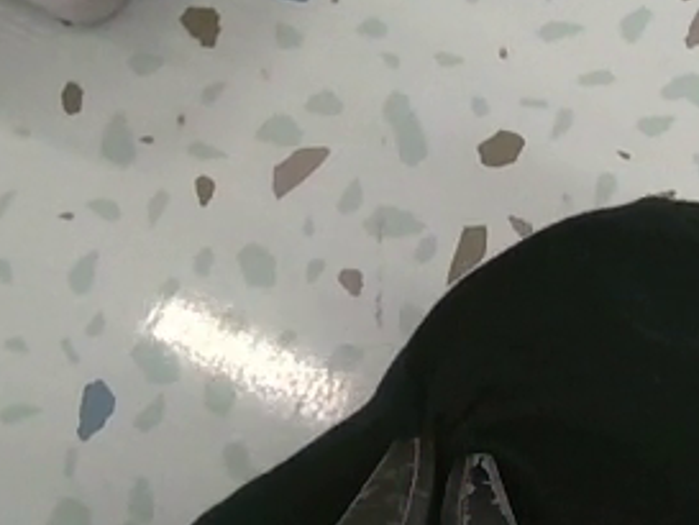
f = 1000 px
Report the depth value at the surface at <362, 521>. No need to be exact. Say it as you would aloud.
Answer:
eleven centimetres
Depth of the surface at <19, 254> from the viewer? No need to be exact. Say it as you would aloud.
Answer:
forty centimetres
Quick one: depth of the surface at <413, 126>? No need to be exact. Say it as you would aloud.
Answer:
forty centimetres
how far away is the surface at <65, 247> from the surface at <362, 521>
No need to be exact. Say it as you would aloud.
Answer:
thirty-one centimetres
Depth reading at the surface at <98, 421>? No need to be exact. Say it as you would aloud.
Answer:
thirty-eight centimetres
